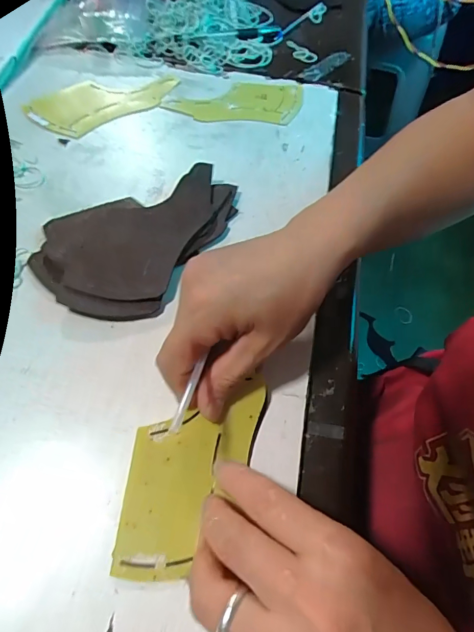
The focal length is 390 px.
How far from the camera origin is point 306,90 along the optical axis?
0.440 meters

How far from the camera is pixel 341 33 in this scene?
549mm

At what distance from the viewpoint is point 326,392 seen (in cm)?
27.0

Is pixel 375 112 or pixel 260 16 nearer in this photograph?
pixel 260 16

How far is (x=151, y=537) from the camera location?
0.215 meters

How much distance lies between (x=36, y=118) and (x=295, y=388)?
36.7cm

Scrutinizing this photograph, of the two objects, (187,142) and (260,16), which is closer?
(187,142)

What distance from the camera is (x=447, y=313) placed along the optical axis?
1.167 m

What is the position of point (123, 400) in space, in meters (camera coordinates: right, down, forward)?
(-0.075, 0.056, 0.261)

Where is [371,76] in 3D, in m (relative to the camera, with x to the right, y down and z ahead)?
(0.401, -0.718, 1.174)

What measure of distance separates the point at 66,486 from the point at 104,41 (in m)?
0.471

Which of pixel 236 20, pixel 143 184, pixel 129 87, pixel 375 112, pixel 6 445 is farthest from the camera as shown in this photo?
pixel 375 112

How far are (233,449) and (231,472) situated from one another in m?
0.037

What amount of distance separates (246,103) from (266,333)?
0.309 meters

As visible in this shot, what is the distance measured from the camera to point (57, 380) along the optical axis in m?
0.264

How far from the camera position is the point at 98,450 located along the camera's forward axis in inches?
9.64

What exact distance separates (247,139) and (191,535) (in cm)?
34.7

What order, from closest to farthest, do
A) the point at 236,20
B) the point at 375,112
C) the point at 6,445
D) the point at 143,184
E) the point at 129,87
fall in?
the point at 6,445, the point at 143,184, the point at 129,87, the point at 236,20, the point at 375,112

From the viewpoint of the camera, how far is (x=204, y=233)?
1.039ft

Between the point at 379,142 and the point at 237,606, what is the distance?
1.541m

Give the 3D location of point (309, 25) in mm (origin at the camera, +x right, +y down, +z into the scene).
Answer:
(100, -399, 538)

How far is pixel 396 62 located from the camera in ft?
3.793

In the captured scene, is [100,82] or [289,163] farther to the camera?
[100,82]
